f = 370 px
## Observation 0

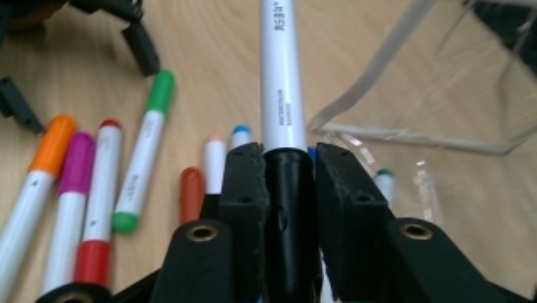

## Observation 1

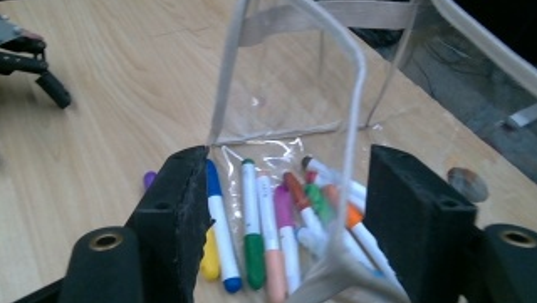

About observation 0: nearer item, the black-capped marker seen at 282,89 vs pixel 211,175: the black-capped marker seen at 282,89
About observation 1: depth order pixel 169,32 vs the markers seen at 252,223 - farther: pixel 169,32
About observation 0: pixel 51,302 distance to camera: 2.2 inches
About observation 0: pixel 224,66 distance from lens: 12.8 inches
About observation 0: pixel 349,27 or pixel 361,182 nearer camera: pixel 361,182
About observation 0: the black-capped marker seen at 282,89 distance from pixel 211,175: 5.0 inches
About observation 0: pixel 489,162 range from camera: 13.6 inches
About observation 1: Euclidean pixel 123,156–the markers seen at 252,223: 6.1 inches
